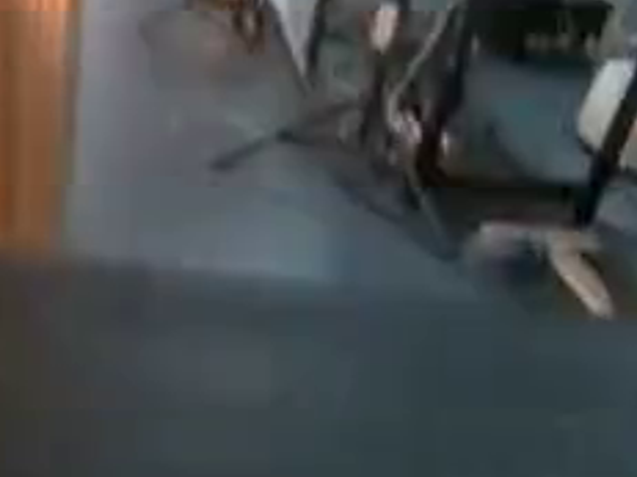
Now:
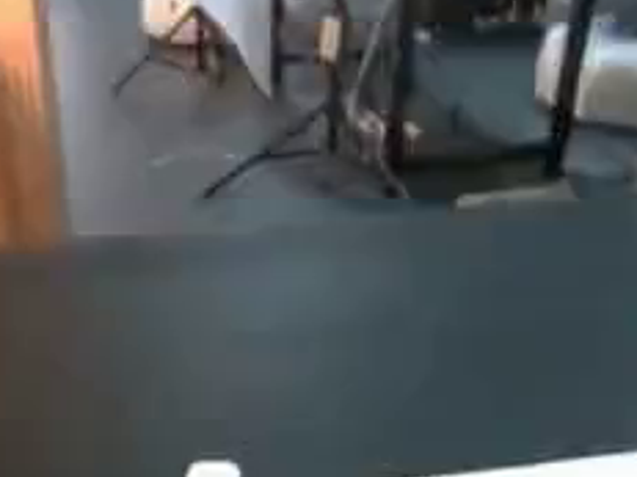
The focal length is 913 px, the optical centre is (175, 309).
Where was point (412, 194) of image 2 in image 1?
[433, 210]
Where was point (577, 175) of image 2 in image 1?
[607, 226]
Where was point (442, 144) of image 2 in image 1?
[475, 163]
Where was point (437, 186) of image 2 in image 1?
[460, 206]
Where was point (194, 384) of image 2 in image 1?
out of view
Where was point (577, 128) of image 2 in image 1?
[617, 176]
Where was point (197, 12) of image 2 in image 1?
out of view
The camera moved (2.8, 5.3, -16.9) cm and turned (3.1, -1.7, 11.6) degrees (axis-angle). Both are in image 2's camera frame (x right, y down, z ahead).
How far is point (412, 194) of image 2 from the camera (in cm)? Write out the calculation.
In image 1: (433, 210)
Lens distortion: small
With the camera's turn undone = (433, 210) rotated by (-3.1, 1.7, -11.6) degrees = (440, 206)
Shift in x = 440 - 412 = 28 px
Pixels from centre = 440 - 175 = 265 px
Depth = (focal length * move right - pixels from centre * move ahead) / shift = (913 * 2.8 - 265 * (-16.9)) / 28 = (2556.4 - (-4478.5)) / 28 = 7034.9 / 28 = 251.2 cm
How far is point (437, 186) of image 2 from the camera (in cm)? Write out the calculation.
In image 1: (460, 206)
Lens distortion: small
With the camera's turn undone = (460, 206) rotated by (-3.1, 1.7, -11.6) degrees = (466, 197)
Shift in x = 466 - 437 = 29 px
Pixels from centre = 466 - 175 = 291 px
Depth = (focal length * move right - pixels from centre * move ahead) / shift = (913 * 2.8 - 291 * (-16.9)) / 29 = (2556.4 - (-4917.9)) / 29 = 7474.3 / 29 = 257.7 cm
